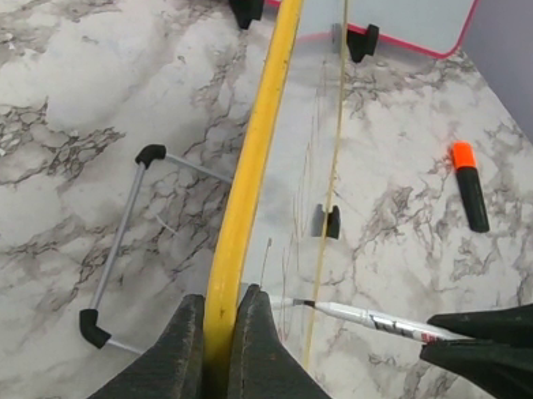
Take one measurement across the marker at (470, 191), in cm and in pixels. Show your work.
True span ≈ 10.8 cm
Opposite edges: (459, 141), (480, 232)
Span in the image = √((480 − 459)² + (232 − 141)²) = 93 px
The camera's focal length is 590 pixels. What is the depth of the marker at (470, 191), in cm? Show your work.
Depth = focal length × true span / span in the image = 590 × 10.8 / 93 = 68.5 cm
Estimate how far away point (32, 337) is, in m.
0.336
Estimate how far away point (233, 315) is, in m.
0.122
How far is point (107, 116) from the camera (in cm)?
42.7
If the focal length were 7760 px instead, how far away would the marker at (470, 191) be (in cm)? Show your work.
Depth = focal length × true span / span in the image = 7760 × 10.8 / 93 = 901.2 cm
